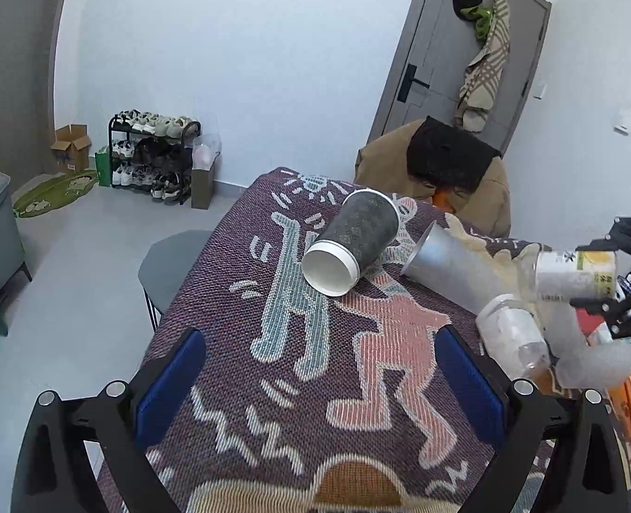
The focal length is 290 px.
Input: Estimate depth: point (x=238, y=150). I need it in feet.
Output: 5.6
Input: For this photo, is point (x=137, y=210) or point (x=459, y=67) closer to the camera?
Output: point (x=459, y=67)
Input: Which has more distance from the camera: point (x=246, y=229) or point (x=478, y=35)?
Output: point (x=478, y=35)
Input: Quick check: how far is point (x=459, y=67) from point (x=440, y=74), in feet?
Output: 0.5
